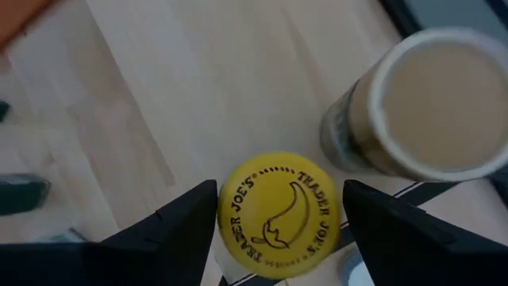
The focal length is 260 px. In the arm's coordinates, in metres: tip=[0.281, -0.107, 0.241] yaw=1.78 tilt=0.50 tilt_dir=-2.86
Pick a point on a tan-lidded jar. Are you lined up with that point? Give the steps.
Tan-lidded jar: pixel (429, 98)
Spot straight below the gripper: (281, 188)
Gap right in the picture: about 0.057 m
Gap up in the picture: about 0.035 m
Picture right, in the arm's axes = (cos(yaw), sin(yaw)) = (cos(1.78), sin(1.78)) = (-0.208, 0.978)
Picture up, in the arm's axes = (-sin(yaw), cos(yaw)) = (-0.978, -0.208)
Move = gap right * picture right + gap up * picture up = 0.057 * (-0.208, 0.978) + 0.035 * (-0.978, -0.208) = (-0.046, 0.048) m
New position = tip + move = (0.281, -0.107) + (-0.046, 0.048) = (0.235, -0.059) m
Distance to move = sqrt((-0.046)^2 + 0.048^2) = 0.066 m
Lined up (within 0.02 m)? 0.066 >= 0.02, so no
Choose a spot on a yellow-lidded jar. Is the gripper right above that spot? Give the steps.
Yellow-lidded jar: pixel (278, 214)
Spot straight below the gripper: (281, 188)
Gap right in the picture: about -0.003 m
Gap up in the picture: about -0.008 m
Picture right, in the arm's axes = (cos(yaw), sin(yaw)) = (cos(1.78), sin(1.78)) = (-0.208, 0.978)
Picture up, in the arm's axes = (-sin(yaw), cos(yaw)) = (-0.978, -0.208)
Move = gap right * picture right + gap up * picture up = -0.003 * (-0.208, 0.978) + (-0.008) * (-0.978, -0.208) = (0.008, -0.001) m
New position = tip + move = (0.281, -0.107) + (0.008, -0.001) = (0.289, -0.108) m
Distance to move = sqrt(0.008^2 + (-0.001)^2) = 0.008 m
Lined up (within 0.02 m)? 0.008 < 0.02, so yes
